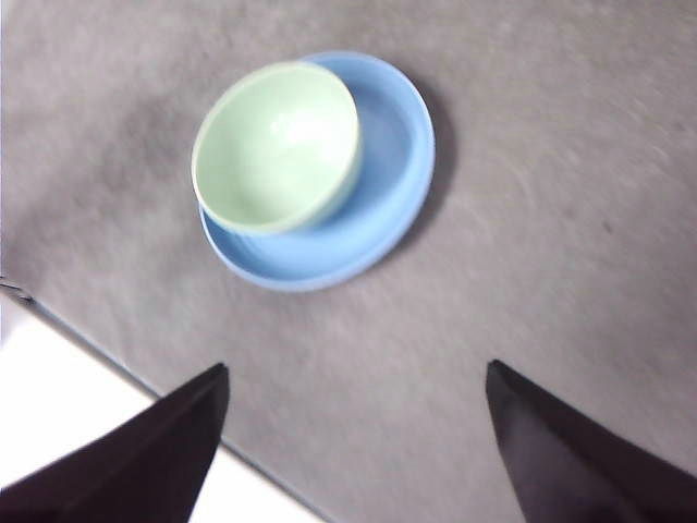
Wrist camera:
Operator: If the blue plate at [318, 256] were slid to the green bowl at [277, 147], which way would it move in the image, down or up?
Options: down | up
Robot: up
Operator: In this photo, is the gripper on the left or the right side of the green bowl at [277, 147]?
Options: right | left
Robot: right
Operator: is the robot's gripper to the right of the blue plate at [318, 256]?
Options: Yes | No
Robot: Yes
